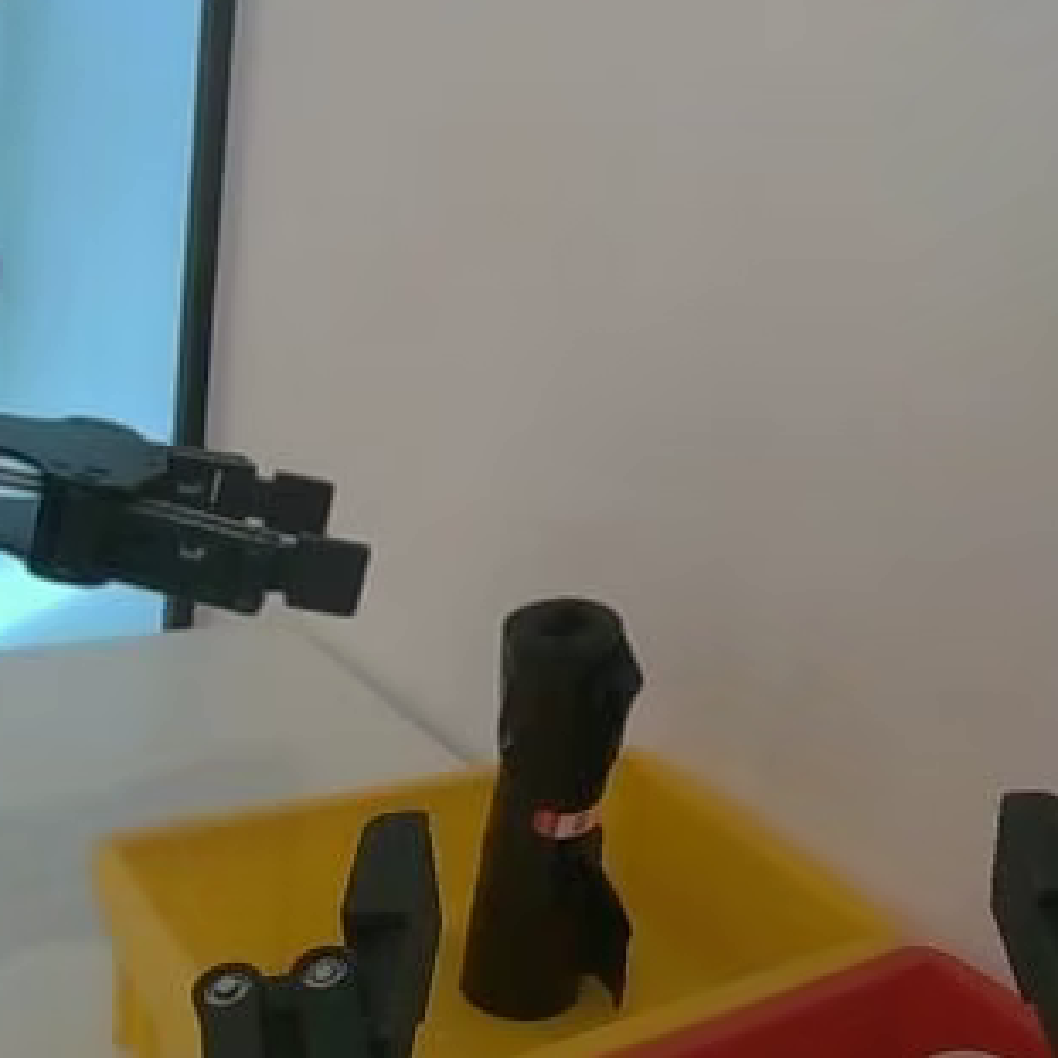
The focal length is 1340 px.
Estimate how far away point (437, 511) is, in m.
0.746
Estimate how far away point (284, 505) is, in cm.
39.3
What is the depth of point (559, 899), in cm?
49.7
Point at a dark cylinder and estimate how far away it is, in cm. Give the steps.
Position in the image: (546, 927)
Opposite edges: (538, 1018), (589, 603)
Apparent size = sqrt((589 - 538)^2 + (1018 - 603)^2) = 418 px
Real size: about 16.3 cm
Distance from the camera = focal length * real size / apparent size = 1340 * 16.3 / 418 = 52.3 cm
